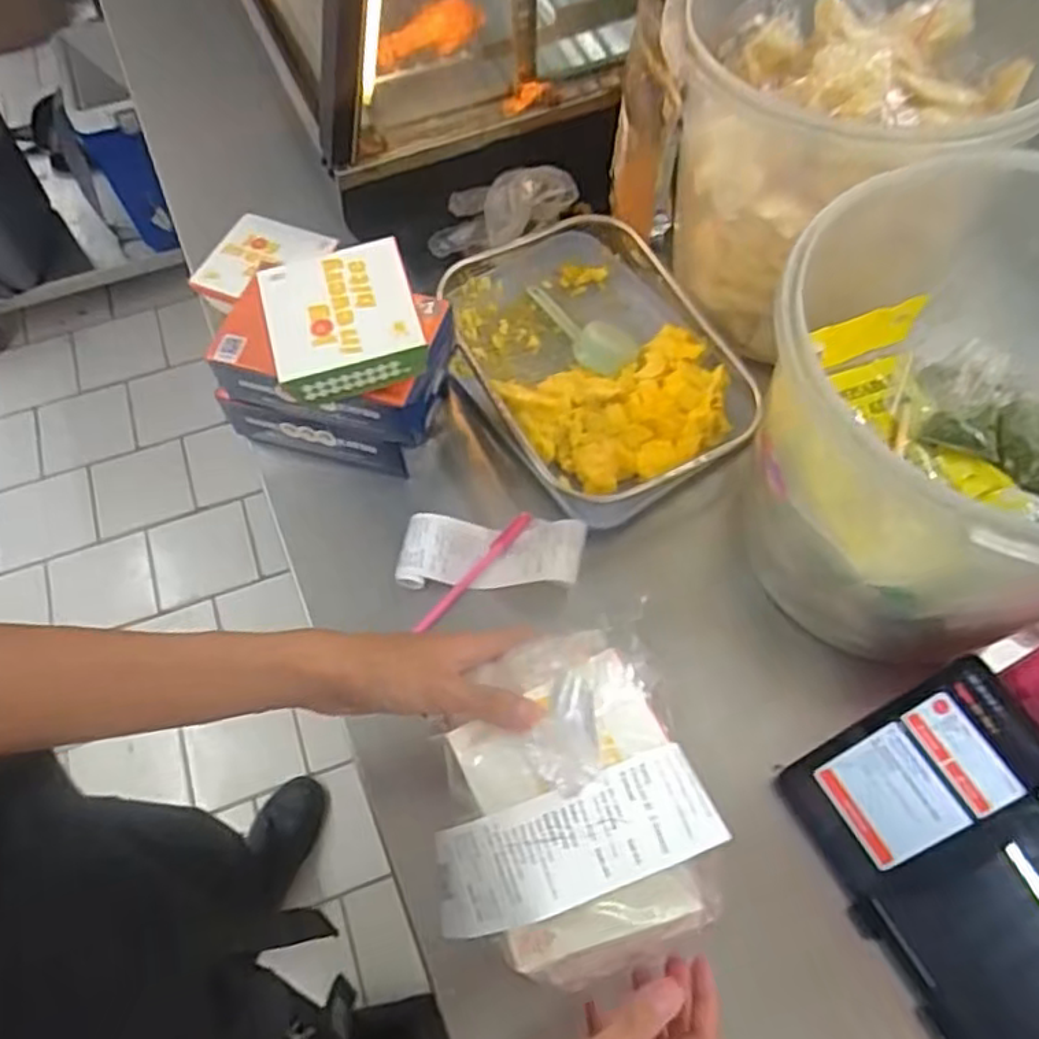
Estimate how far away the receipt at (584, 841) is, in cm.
43.3
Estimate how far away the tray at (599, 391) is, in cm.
73.7
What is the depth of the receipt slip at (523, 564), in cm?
66.5
